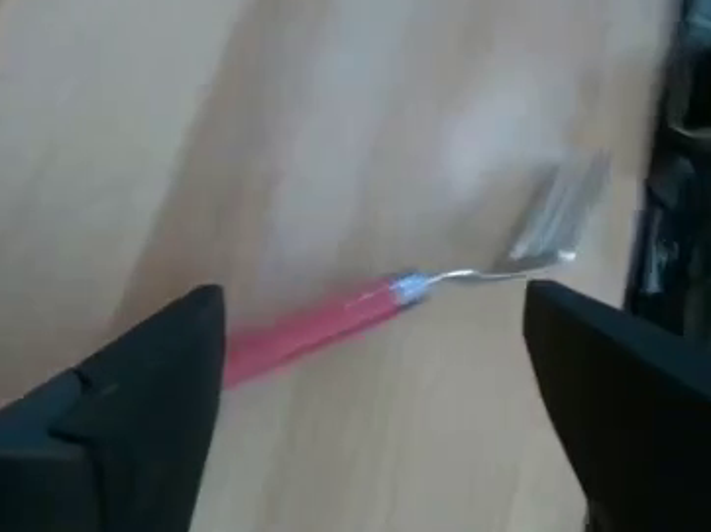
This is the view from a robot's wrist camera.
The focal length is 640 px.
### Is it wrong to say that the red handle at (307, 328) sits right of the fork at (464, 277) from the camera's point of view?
Yes.

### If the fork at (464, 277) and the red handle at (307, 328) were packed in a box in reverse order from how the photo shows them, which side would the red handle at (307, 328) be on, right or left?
Right.

